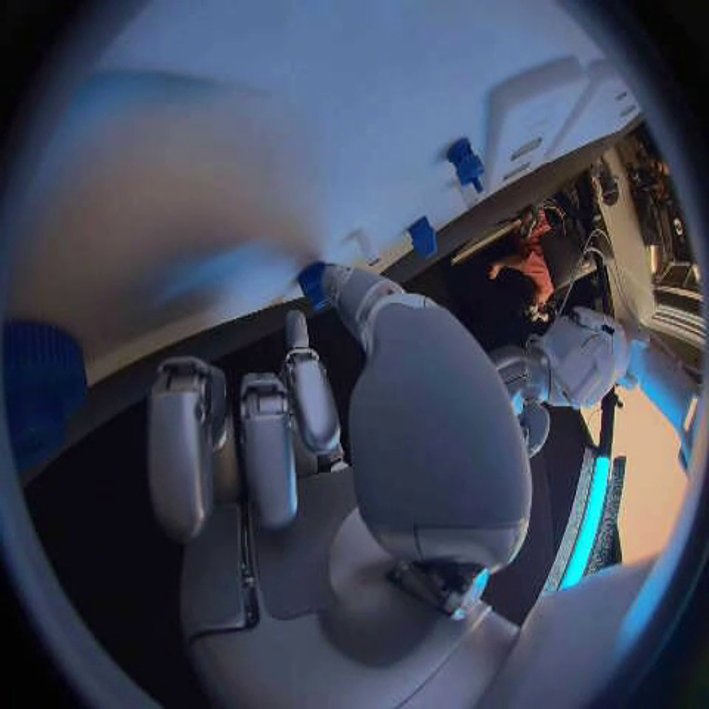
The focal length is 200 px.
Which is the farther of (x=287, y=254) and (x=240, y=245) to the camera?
(x=287, y=254)

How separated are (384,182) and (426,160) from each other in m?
0.02

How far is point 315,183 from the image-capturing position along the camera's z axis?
6.0 centimetres

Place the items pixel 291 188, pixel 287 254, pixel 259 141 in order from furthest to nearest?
pixel 287 254, pixel 291 188, pixel 259 141

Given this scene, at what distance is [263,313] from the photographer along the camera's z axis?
15.8cm

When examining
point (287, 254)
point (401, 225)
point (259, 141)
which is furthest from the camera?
point (401, 225)

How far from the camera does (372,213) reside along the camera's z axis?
10.2 centimetres

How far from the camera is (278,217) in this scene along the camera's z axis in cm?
6.6

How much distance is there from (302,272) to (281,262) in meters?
0.03

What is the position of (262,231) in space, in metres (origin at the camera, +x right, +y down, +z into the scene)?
(-0.033, -0.038, 0.067)

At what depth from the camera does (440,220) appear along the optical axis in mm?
177

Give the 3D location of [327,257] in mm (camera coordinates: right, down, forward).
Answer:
(-14, -52, 127)

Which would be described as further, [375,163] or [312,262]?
[312,262]

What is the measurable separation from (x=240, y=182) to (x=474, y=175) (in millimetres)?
99

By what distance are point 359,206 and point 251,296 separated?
0.07 m

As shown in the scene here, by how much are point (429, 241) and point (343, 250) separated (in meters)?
0.07

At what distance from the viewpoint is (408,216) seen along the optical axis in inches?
5.12

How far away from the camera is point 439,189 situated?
0.354ft

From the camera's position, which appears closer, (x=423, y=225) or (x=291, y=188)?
(x=291, y=188)

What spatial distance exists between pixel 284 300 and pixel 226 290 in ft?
0.23

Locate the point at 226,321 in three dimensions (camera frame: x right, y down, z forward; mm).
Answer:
(-83, -19, 122)

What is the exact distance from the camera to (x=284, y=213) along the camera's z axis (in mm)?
66

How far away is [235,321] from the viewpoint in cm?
13.3
